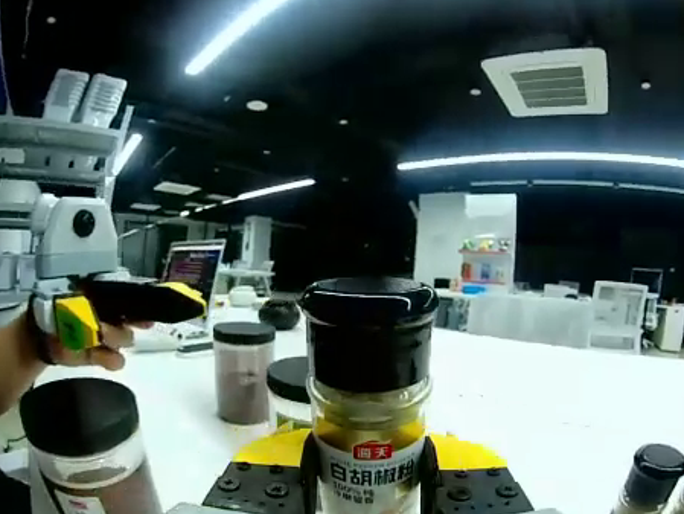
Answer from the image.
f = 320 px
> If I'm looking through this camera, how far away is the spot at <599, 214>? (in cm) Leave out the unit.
366.7
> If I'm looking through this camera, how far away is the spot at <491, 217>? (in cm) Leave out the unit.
389.8
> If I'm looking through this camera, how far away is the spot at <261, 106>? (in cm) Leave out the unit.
312.4
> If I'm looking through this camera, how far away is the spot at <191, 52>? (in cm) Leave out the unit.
213.2
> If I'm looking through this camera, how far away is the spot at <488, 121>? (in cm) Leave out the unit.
285.4
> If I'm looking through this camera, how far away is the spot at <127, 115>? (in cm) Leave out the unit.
164.0
